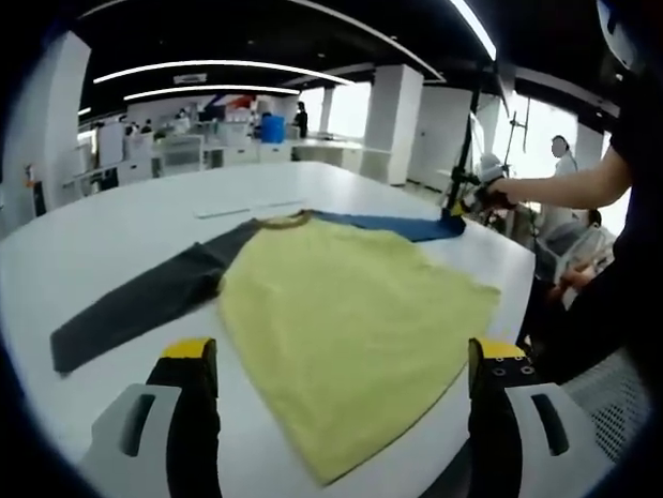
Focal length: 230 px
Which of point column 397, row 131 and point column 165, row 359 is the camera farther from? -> point column 397, row 131
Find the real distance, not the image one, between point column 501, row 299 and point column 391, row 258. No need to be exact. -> 21cm
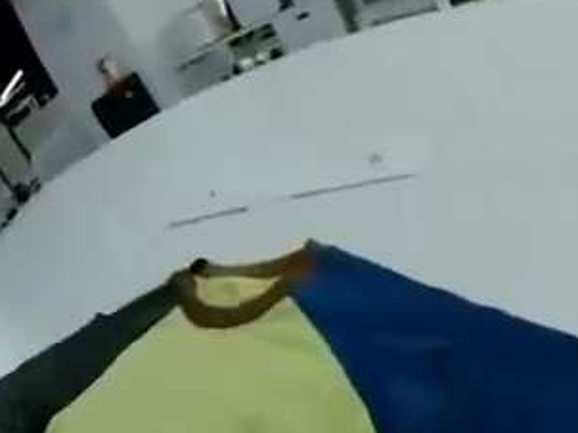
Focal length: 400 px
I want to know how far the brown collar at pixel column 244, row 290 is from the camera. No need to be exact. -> 30cm
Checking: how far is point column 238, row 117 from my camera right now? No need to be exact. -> 69cm
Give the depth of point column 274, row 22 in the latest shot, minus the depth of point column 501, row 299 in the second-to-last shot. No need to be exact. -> 184cm
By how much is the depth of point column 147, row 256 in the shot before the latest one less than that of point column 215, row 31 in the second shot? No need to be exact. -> 210cm
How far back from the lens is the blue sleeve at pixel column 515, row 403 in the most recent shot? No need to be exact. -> 14cm
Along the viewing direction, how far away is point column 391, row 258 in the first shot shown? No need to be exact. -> 38cm
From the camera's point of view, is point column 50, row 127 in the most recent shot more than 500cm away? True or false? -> false
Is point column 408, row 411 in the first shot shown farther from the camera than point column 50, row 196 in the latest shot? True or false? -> false
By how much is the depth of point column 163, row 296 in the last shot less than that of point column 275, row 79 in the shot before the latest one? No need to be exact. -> 485cm
